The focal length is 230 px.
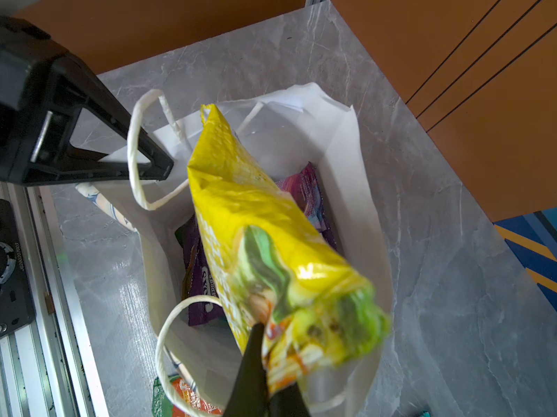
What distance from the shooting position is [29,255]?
35.1 centimetres

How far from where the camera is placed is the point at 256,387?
0.210ft

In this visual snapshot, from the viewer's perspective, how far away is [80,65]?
0.117 m

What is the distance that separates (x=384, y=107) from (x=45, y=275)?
0.690 metres

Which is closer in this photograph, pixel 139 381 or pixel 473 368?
pixel 139 381

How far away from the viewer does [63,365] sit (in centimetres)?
32.4

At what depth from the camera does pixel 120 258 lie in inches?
14.48

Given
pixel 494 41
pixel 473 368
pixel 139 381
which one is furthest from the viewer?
pixel 473 368

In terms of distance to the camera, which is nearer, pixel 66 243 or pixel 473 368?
pixel 66 243

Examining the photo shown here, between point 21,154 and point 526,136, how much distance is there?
0.574m

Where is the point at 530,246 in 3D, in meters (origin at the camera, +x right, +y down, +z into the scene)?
(0.435, 0.061, 0.435)

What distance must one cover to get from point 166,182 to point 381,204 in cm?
39.2

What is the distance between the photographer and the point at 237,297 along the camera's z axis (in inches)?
3.61

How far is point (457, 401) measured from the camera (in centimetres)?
38.1

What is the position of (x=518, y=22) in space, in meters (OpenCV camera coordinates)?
(0.322, -0.236, 0.330)

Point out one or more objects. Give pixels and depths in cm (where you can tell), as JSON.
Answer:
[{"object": "glossy yellow-green snack packet", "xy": [265, 223], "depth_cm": 7.8}, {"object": "purple candy packet", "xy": [201, 292]}]

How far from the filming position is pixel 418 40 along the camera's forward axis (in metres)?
0.446

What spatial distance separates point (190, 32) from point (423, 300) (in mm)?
689
